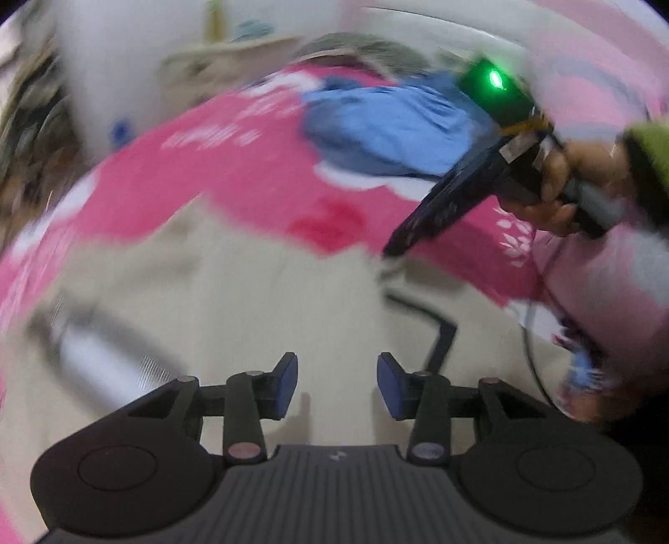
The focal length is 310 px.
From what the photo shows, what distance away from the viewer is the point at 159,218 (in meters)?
0.341

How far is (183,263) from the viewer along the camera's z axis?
0.281 m

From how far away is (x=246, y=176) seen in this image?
0.401 metres

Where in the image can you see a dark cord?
(447, 334)

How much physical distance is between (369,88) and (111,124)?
123.8cm

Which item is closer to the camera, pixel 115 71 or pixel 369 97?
pixel 369 97

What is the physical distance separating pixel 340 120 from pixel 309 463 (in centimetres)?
45.8

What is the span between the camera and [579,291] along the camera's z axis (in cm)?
26.3

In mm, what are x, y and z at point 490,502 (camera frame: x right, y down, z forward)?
(27, 39, 42)

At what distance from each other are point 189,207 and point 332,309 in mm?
212

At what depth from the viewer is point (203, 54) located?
914 mm

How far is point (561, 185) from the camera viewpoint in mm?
178

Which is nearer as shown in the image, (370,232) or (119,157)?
(370,232)

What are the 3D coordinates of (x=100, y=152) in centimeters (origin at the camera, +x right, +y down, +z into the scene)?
(-113.6, -62.9, 105.8)

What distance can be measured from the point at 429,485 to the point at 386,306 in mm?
222

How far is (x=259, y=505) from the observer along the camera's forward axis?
0.143 ft

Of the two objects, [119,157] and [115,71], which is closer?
[119,157]

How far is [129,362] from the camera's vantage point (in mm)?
224
